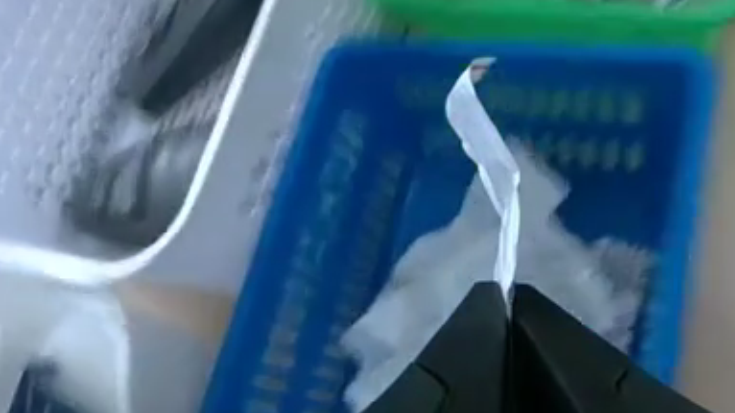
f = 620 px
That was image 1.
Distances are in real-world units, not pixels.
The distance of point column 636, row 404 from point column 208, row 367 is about 135 millimetres.
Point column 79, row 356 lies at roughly 262 millimetres from the camera.
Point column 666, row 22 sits 152 millimetres from the camera.
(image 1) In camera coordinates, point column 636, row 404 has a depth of 62 millimetres.
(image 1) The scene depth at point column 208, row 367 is 175 millimetres.
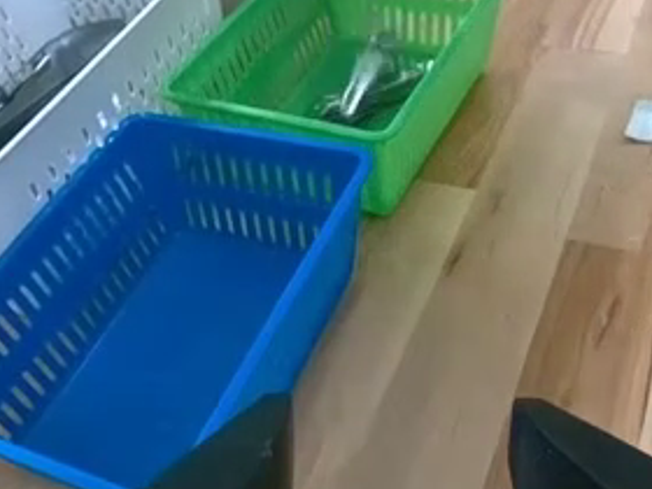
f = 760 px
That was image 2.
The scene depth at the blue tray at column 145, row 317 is 313 millimetres.
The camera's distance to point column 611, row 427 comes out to 250 millimetres.
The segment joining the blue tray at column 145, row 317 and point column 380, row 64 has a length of 186 millimetres.
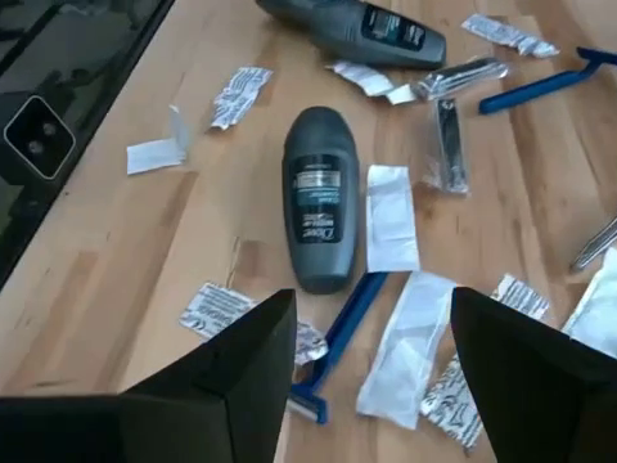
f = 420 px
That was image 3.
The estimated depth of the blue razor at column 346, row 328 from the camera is 211 millimetres.
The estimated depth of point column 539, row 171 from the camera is 263 millimetres.
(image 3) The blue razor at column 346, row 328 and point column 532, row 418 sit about 146 millimetres from each other.
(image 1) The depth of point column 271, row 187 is 184 millimetres.
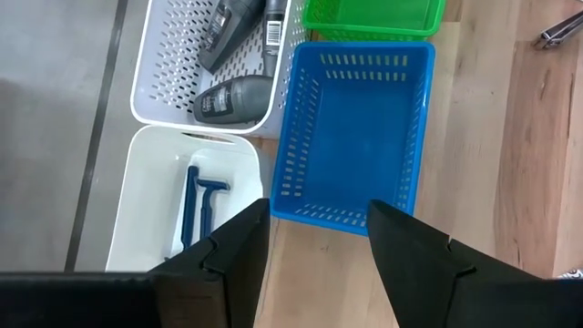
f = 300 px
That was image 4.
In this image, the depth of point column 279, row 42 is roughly 284 millimetres.
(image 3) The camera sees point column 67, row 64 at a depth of 1906 millimetres.
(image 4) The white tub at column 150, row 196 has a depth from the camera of 304 millimetres.
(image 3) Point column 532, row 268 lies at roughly 224 millimetres from the camera.
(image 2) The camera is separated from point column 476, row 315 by 292 millimetres.
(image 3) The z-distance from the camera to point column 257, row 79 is 351 millimetres.
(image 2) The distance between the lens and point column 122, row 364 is 298 millimetres.
